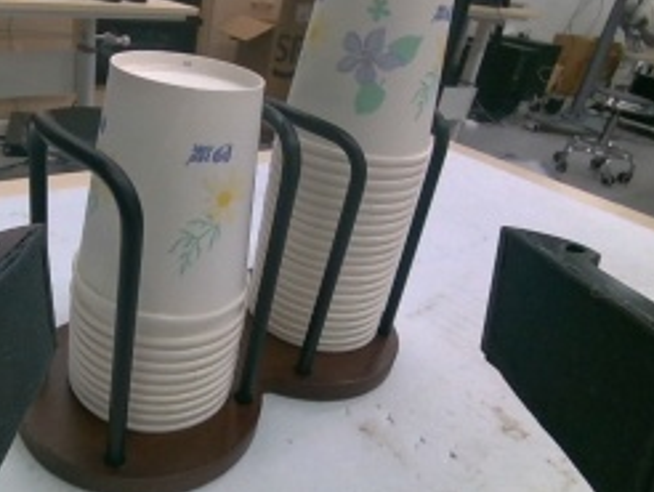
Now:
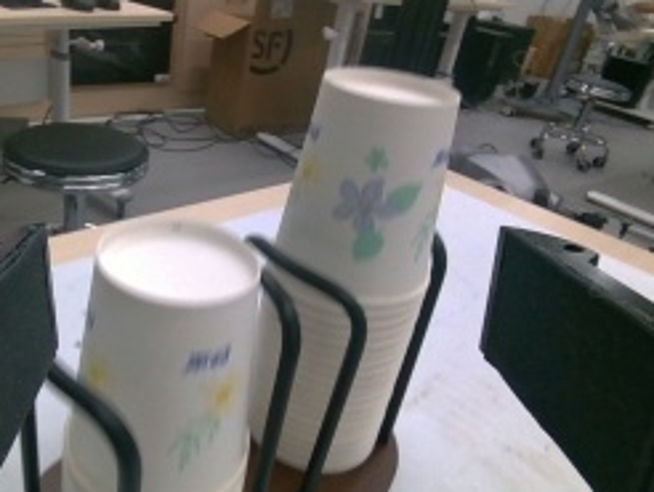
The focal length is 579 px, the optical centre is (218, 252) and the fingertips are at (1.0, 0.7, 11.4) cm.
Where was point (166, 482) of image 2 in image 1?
[166, 287]
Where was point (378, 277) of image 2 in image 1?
[379, 133]
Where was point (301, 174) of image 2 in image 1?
[308, 37]
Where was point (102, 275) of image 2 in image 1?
[114, 69]
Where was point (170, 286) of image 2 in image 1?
[176, 80]
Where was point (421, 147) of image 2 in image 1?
out of view
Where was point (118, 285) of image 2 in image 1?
[128, 76]
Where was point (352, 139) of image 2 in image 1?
out of view
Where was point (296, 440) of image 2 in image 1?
[292, 312]
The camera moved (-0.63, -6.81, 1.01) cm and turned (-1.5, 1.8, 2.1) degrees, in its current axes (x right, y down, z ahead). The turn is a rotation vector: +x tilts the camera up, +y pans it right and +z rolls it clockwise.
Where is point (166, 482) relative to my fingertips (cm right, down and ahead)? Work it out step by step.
Match in image 1: (166, 287)
Lens distortion: small
Without the rotation = (166, 287) rotated by (1.5, -1.8, -2.1) degrees = (149, 274)
Shift in y = 274 - 482 = -208 px
Pixels from centre = 274 - 252 = 22 px
Depth = (focal length × move down - pixels from centre × move ahead) / shift = (579 × (-6.81) - 22 × 1.01) / (-208) = (-3942.99 - 22.22) / (-208) = -3965.21 / (-208) = 19.1 cm
Right of the camera = (x - centre x) × depth / focal length = (166 - 218) × 19.1 / 579 = -1.7 cm
Down from the camera = (y - centre y) × depth / focal length = (482 - 252) × 19.1 / 579 = 7.6 cm
From the fingertips = (right, down, depth) - fingertips = (-1.7, 7.6, 19.1) - (1.0, 0.7, 11.4) = (-2.7, 6.9, 7.7) cm
Between the fingers? no
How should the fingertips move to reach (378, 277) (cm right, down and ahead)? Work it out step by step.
Match in image 1: (379, 133)
Lens distortion: small
Without the rotation = (379, 133) rotated by (1.5, -1.8, -2.1) degrees = (356, 113)
Shift in y = 113 - 277 = -164 px
Pixels from centre = 113 - 252 = -139 px
Depth = (focal length × move down - pixels from centre × move ahead) / shift = (579 × (-6.81) - (-139) × 1.01) / (-164) = (-3942.99 - (-140.39)) / (-164) = -3802.6 / (-164) = 23.2 cm
Right of the camera = (x - centre x) × depth / focal length = (378 - 218) × 23.2 / 579 = 6.4 cm
Down from the camera = (y - centre y) × depth / focal length = (277 - 252) × 23.2 / 579 = 1.0 cm
From the fingertips = (right, down, depth) - fingertips = (6.4, 1.0, 23.2) - (1.0, 0.7, 11.4) = (5.4, 0.3, 11.8) cm
Between the fingers? no
